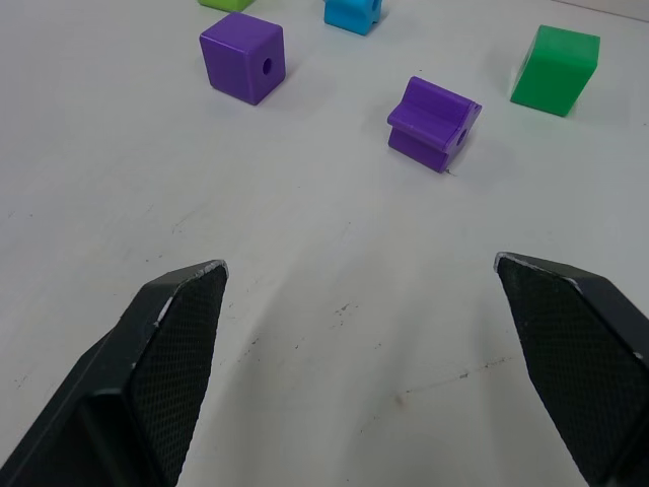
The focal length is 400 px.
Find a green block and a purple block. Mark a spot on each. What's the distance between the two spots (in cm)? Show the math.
Green block: at (560, 63), depth ~ 19.0 cm
Purple block: at (241, 46), depth ~ 18.6 cm
Difference in the image plane ~ 15.3 cm
Depth difference = 19.0 - 18.6 = 0.4 cm
Distance = sqrt(difference in the image plane**2 + depth difference**2) = sqrt(15.3**2 + 0.4**2) = 15.3 cm
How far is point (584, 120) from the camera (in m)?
0.213
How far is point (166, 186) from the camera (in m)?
0.177
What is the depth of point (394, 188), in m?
0.181
